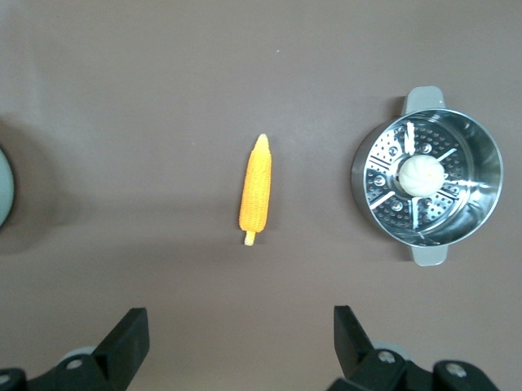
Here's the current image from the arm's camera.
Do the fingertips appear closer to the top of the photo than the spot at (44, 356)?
yes
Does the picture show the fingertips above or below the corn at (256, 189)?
below
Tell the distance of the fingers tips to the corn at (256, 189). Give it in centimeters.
about 40.0 centimeters
